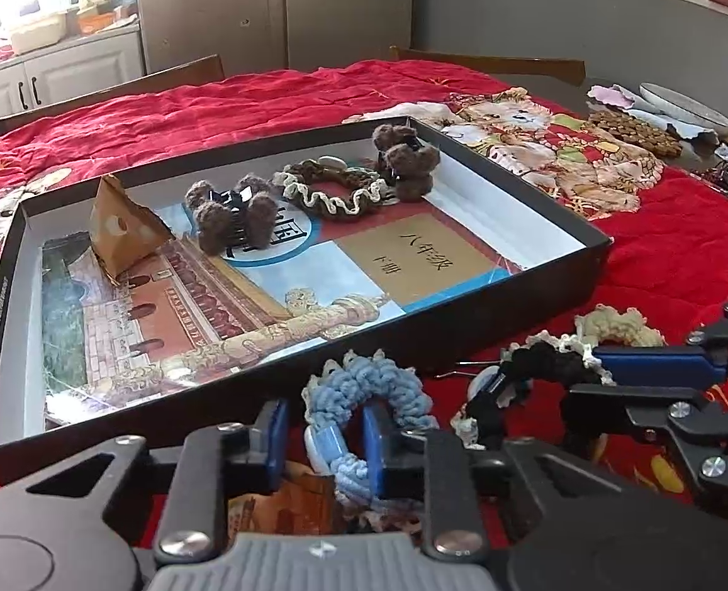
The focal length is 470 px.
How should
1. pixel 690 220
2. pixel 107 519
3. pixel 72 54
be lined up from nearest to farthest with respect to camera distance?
1. pixel 107 519
2. pixel 690 220
3. pixel 72 54

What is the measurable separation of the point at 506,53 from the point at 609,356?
1344 millimetres

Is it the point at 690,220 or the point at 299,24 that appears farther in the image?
the point at 299,24

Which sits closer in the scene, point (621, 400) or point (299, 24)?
point (621, 400)

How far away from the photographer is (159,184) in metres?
0.305

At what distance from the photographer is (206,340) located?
215 mm

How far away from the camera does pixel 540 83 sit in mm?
765

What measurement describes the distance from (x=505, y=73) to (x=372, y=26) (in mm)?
831

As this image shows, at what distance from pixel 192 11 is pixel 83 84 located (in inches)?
22.83

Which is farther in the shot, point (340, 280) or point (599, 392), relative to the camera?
point (340, 280)

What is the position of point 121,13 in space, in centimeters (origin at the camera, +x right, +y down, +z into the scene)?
(-91.3, -110.1, 139.1)

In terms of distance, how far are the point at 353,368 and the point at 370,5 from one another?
1.566 m

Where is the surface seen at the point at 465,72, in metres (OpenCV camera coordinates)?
(0.166, -0.351, 0.672)

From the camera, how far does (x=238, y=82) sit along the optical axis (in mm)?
592

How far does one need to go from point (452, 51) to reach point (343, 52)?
37.2 cm

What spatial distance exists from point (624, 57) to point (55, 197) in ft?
3.764

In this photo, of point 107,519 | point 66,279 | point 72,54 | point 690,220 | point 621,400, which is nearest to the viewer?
point 107,519

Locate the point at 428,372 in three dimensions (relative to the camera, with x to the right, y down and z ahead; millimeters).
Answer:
(29, 35, 210)

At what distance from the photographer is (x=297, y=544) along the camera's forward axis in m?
0.058

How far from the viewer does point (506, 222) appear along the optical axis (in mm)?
300

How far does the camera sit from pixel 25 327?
0.685 ft

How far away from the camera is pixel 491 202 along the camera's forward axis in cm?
31.3

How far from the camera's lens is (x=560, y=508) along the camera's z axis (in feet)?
0.219
